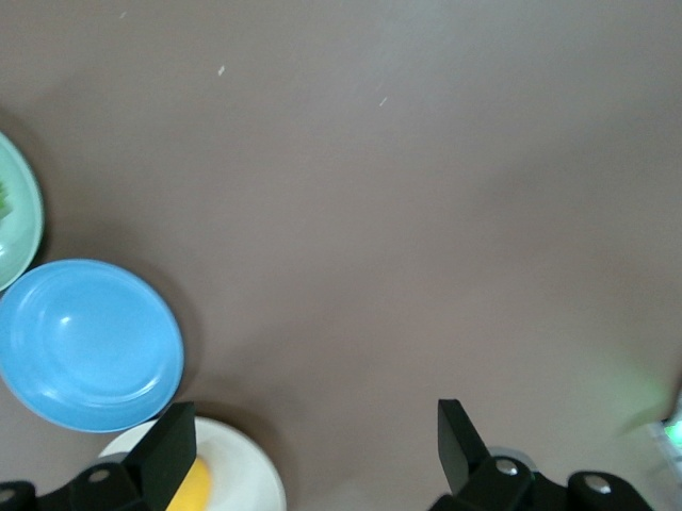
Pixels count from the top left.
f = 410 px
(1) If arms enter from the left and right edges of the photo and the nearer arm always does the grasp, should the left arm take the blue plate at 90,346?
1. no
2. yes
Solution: 2
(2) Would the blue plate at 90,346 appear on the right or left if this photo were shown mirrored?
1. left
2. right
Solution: 2
